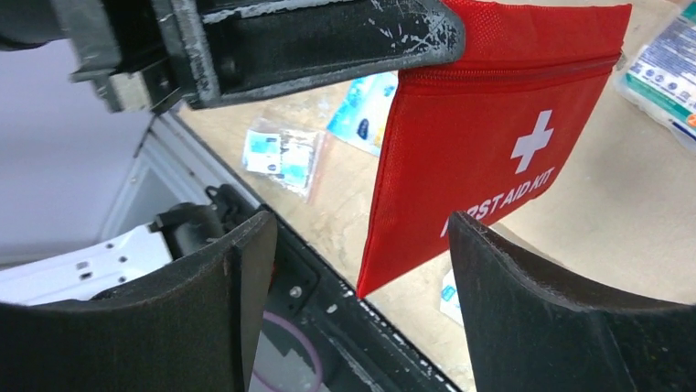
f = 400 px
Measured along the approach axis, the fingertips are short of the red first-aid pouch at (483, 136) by 4.0 cm.
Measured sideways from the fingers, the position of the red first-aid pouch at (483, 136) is 5.2 cm right.
